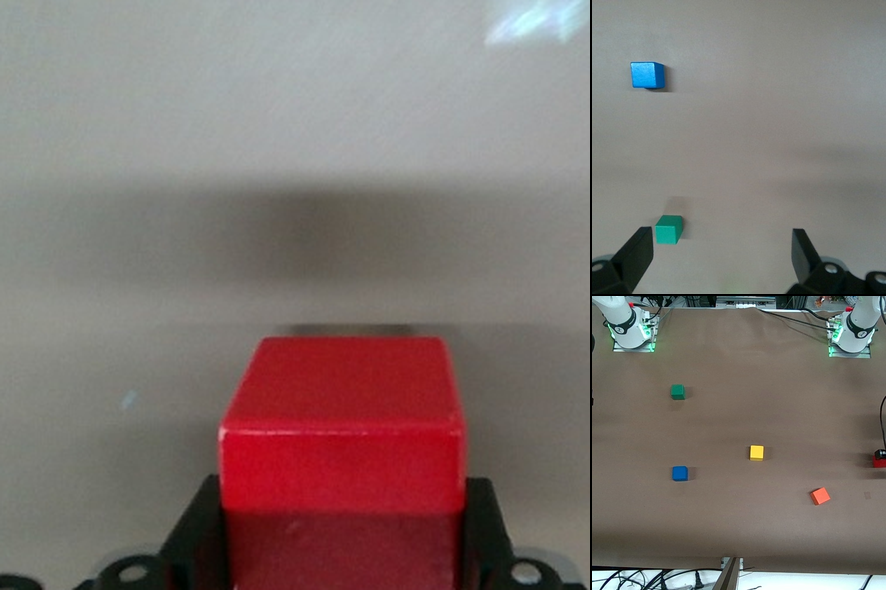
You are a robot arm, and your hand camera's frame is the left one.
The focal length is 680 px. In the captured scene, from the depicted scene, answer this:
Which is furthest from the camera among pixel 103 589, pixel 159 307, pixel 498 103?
pixel 159 307

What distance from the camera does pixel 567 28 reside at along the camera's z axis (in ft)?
0.56

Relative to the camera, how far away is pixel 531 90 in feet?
0.58

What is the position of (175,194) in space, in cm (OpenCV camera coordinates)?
(-3.3, -2.8, 19.4)

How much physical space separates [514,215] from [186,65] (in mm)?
99

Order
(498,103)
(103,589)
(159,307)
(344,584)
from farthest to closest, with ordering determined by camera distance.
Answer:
(159,307), (498,103), (344,584), (103,589)

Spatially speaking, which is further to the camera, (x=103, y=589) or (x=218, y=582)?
(x=218, y=582)

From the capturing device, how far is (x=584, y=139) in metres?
0.18

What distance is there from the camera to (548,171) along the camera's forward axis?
0.18m

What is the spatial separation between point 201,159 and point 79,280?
1.97 inches

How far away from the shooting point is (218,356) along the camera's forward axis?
20.5cm

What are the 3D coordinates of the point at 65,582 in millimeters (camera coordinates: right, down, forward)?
(-71, 91, 230)

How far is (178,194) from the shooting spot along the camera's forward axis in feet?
0.64

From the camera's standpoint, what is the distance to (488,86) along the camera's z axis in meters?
0.18

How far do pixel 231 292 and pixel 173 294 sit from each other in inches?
0.65

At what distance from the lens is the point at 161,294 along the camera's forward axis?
20.2 cm

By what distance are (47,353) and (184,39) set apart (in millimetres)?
99

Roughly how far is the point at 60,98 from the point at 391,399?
0.12 metres

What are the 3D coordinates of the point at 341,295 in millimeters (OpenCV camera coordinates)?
(14, 0, 197)

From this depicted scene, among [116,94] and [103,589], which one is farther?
[116,94]

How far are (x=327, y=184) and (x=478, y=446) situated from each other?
0.09 metres

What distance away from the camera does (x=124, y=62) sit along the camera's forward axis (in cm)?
18.6
